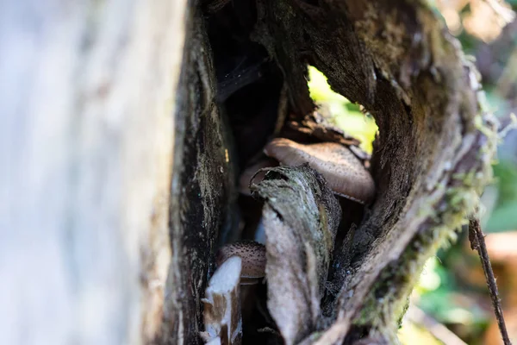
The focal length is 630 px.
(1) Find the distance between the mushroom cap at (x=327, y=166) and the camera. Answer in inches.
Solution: about 12.0 inches
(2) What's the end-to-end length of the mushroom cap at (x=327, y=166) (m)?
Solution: about 0.055 meters
